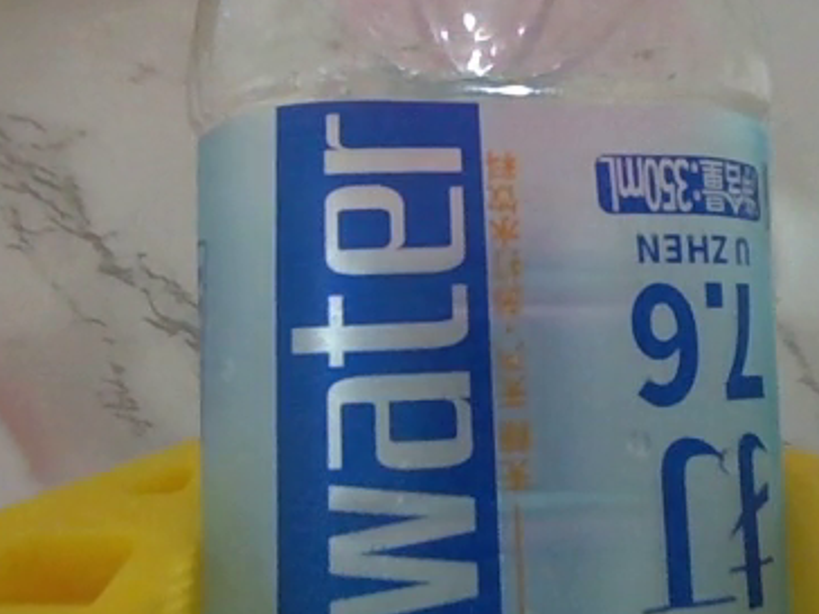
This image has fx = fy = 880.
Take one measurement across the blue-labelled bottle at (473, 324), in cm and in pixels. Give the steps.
Actual size ≈ 4.7 cm
Endpoints: (204, 328), (773, 320)
Size in the image = √((773 − 204)² + (328 − 320)²) = 569 px
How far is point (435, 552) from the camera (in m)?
0.063
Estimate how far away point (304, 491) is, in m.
0.064
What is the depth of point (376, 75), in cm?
7.2
